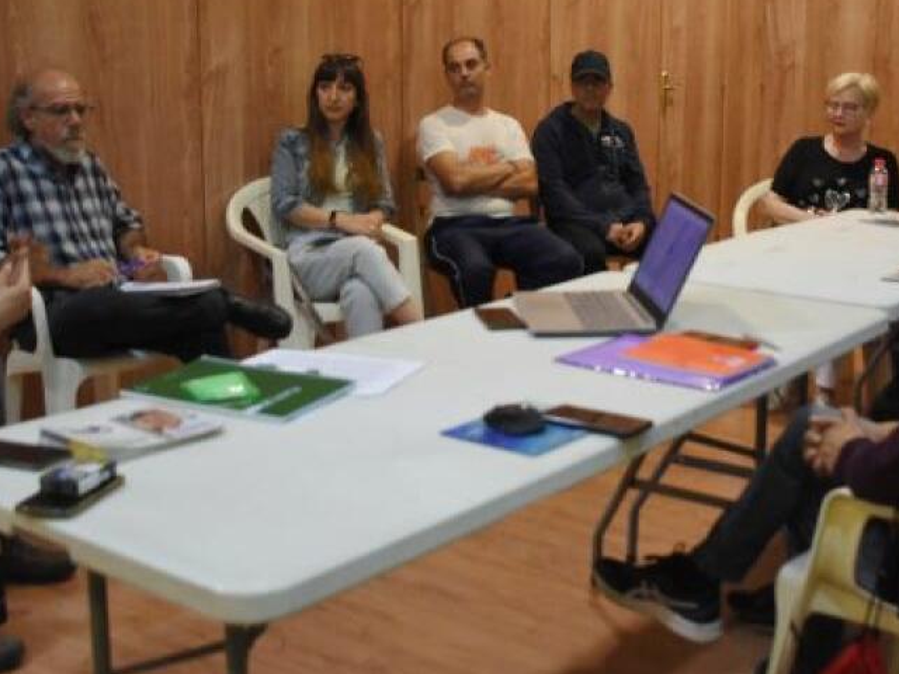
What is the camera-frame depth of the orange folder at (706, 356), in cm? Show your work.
Edge pixels: (631, 346), (766, 364)
True size across the line of sight ≈ 25.1 cm
Size in the image = √((766 − 631)² + (364 − 346)²) = 136 px
Focal length ≈ 1240 px
Distance from the camera = focal length × true size ÷ size in the image = 1240 × 25.1 ÷ 136 = 228.9 cm
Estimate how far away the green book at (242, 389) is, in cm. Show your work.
Edge pixels: (131, 391), (351, 384)
True size across the line of sight ≈ 35.3 cm
Size in the image = √((351 − 131)² + (391 − 384)²) = 220 px
Distance from the camera = focal length × true size ÷ size in the image = 1240 × 35.3 ÷ 220 = 199.0 cm
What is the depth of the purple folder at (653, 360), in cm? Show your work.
Edge pixels: (559, 359), (774, 361)
True size across the line of sight ≈ 38.2 cm
Size in the image = √((774 − 559)² + (361 − 359)²) = 215 px
Distance from the camera = focal length × true size ÷ size in the image = 1240 × 38.2 ÷ 215 = 220.3 cm
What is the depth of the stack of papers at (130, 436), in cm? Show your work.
Edge pixels: (41, 435), (221, 425)
True size across the line of sight ≈ 26.0 cm
Size in the image = √((221 − 41)² + (435 − 425)²) = 180 px
Distance from the camera = focal length × true size ÷ size in the image = 1240 × 26.0 ÷ 180 = 179.1 cm
